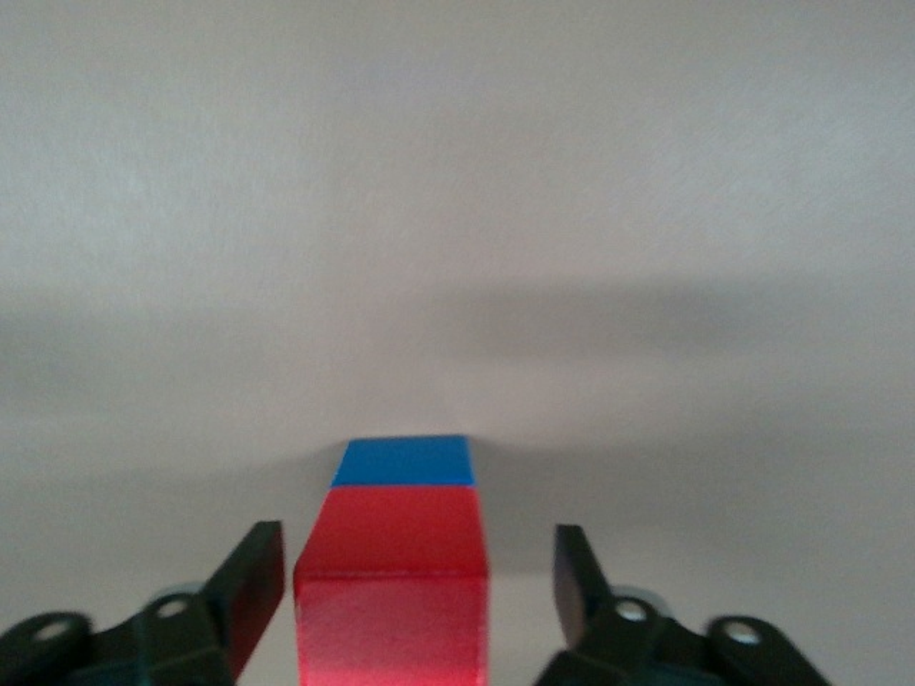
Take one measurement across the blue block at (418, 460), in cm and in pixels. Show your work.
Actual span: about 4.8 cm
Endpoints: (342, 461), (469, 460)
Apparent span = sqrt((469 - 342)^2 + (461 - 460)^2) = 127 px
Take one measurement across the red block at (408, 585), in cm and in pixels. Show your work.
Actual span: about 4.8 cm
Endpoints: (295, 585), (486, 585)
Apparent span = 486 - 295 = 191 px
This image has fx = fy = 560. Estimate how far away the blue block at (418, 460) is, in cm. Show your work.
Depth = focal length * actual span / apparent span = 560 * 4.8 / 127 = 21.2 cm
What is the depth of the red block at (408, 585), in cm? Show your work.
Depth = focal length * actual span / apparent span = 560 * 4.8 / 191 = 14.1 cm
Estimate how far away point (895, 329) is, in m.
0.234
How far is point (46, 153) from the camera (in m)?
0.207
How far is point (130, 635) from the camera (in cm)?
10.7
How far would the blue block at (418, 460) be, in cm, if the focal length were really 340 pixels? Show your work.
Depth = focal length * actual span / apparent span = 340 * 4.8 / 127 = 12.9 cm
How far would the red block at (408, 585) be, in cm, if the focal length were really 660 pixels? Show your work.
Depth = focal length * actual span / apparent span = 660 * 4.8 / 191 = 16.6 cm
